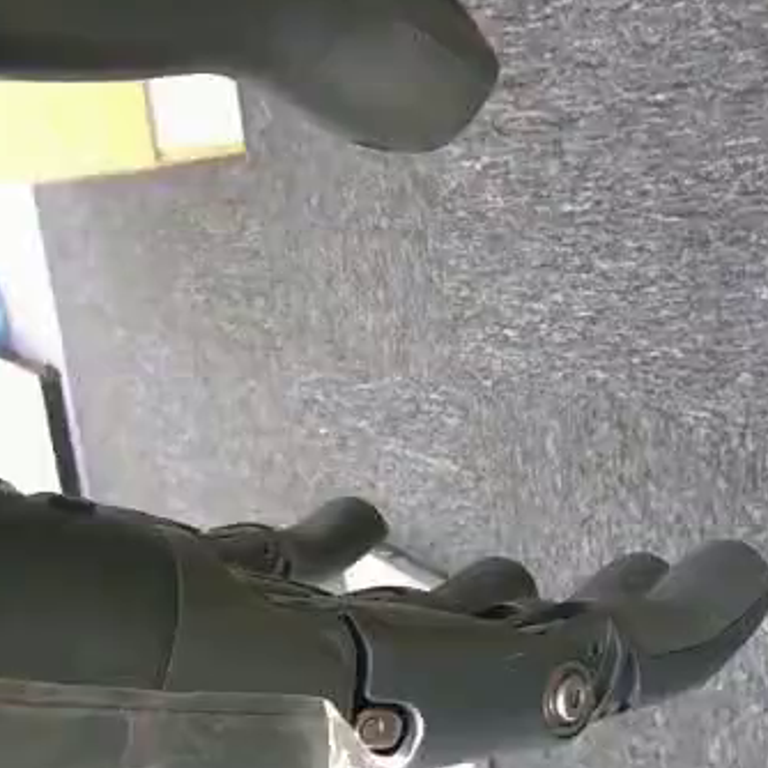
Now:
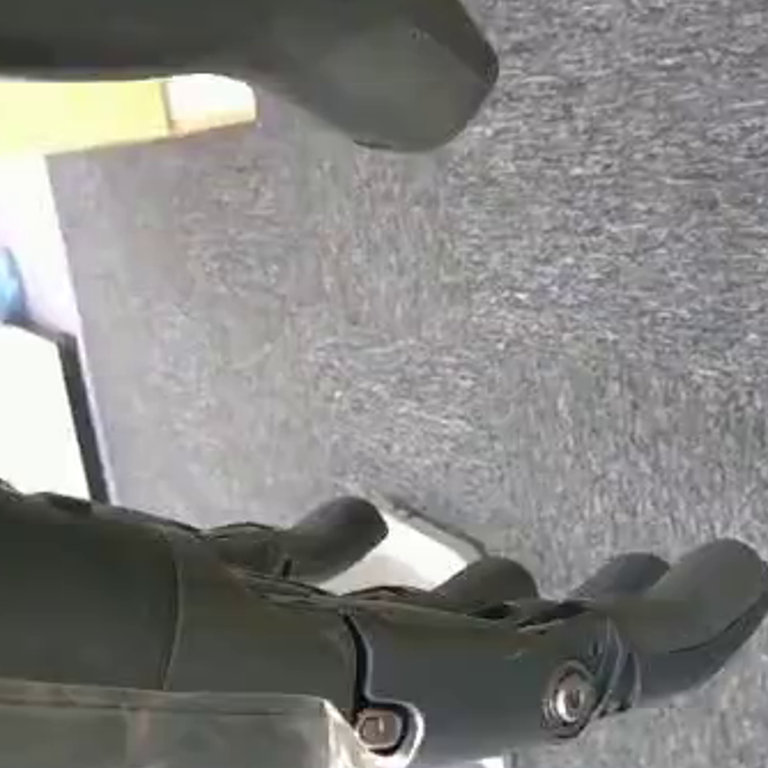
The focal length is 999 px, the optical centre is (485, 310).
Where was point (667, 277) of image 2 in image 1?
[659, 315]
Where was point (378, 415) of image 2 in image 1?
[362, 452]
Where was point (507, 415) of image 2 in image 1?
[494, 454]
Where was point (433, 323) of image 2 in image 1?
[420, 359]
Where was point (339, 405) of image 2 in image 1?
[323, 442]
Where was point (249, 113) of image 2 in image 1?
[237, 146]
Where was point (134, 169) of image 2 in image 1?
[121, 200]
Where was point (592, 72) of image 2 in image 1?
[583, 107]
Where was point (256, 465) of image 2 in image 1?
[239, 501]
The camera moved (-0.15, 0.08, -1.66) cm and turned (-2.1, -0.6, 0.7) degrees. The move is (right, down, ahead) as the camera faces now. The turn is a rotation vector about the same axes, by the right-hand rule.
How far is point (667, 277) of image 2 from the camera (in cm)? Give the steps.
Same point in image 1: (659, 315)
Lens distortion: small
Corrected for the turn = (659, 315) rotated by (2.1, 0.6, -0.7) degrees = (670, 276)
Disparity in x = 670 − 667 = 3 px, too small to triangulate
Depth ≈ 83.8 cm
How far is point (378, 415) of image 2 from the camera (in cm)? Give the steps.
Same point in image 1: (362, 452)
Lens distortion: small
Corrected for the turn = (362, 452) rotated by (2.1, 0.6, -0.7) degrees = (375, 416)
Disparity in x = 375 − 378 = -3 px, too small to triangulate
Depth ≈ 129.1 cm
